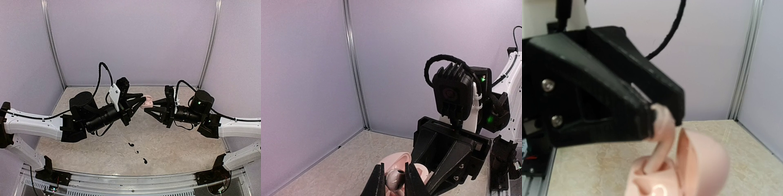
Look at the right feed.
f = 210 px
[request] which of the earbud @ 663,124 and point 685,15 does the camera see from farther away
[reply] point 685,15
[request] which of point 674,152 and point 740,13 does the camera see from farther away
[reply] point 740,13
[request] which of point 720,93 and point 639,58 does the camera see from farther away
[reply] point 720,93
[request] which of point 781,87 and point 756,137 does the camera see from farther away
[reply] point 756,137
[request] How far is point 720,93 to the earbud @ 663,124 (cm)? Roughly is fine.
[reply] about 86 cm
